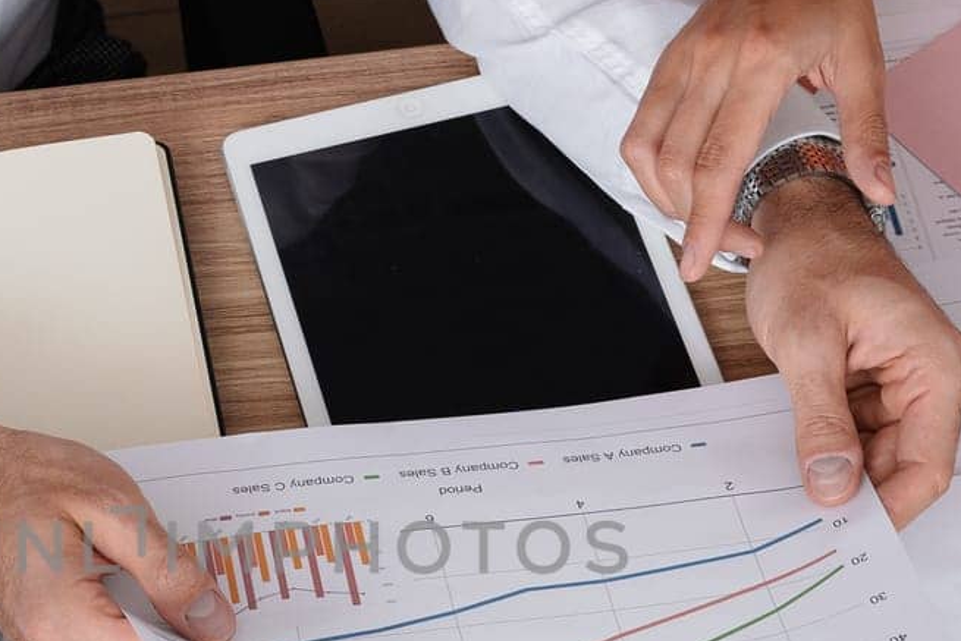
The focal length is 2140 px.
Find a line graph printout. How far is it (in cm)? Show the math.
Position in the image: (546, 587)
Edges: (144, 622), (926, 607)
Span in pixels = √((926 − 144)² + (622 − 607)²) = 782 px
True span ≈ 29.5 cm
Distance = focal length × true span ÷ span in pixels = 2140 × 29.5 ÷ 782 = 80.7 cm
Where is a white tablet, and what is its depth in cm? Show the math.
Position in the image: (452, 263)
Edges: (232, 184), (715, 357)
Span in pixels = √((715 − 232)² + (357 − 184)²) = 513 px
True span ≈ 21.6 cm
Distance = focal length × true span ÷ span in pixels = 2140 × 21.6 ÷ 513 = 90.1 cm
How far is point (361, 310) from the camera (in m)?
0.886
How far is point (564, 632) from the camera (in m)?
0.796
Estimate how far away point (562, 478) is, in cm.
83.5
